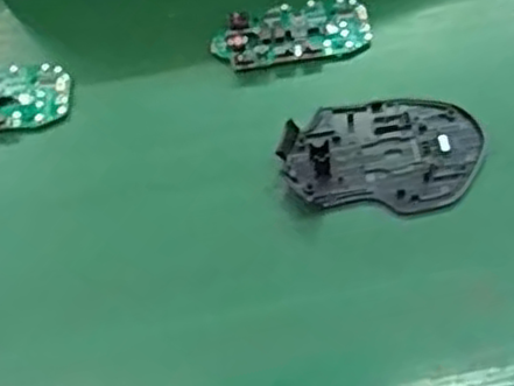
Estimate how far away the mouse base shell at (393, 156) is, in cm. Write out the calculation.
Edges: (275, 154), (484, 154)
Physical size ≈ 12.1 cm
Apparent size = 484 − 275 = 209 px
Focal length ≈ 800 px
Depth = focal length × physical size / apparent size = 800 × 12.1 / 209 = 46.3 cm
